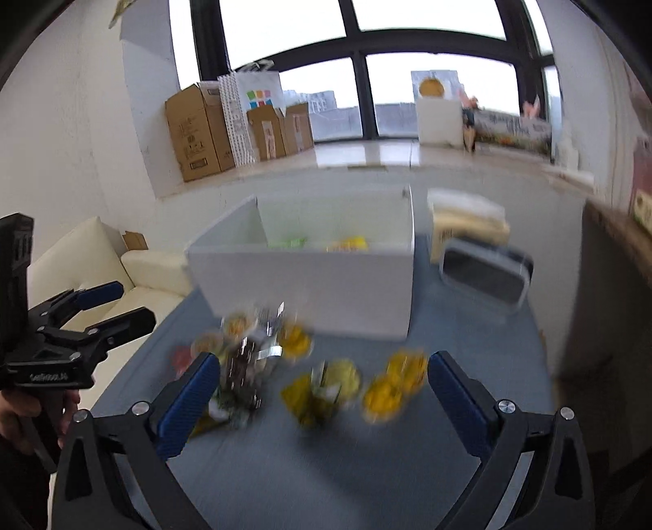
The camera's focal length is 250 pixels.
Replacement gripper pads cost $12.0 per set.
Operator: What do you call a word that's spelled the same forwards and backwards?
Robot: A palindrome
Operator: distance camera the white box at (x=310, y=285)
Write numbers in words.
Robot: twenty-seven centimetres
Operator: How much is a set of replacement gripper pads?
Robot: $12.0 per set
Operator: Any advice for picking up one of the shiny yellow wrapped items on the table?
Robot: Close the jaws gently around one item at a time so the wrapper doesn't tear or slip.
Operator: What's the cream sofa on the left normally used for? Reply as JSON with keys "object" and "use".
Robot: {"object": "cream sofa", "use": "sitting or lounging"}
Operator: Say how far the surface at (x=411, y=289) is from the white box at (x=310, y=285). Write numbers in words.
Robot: eleven centimetres
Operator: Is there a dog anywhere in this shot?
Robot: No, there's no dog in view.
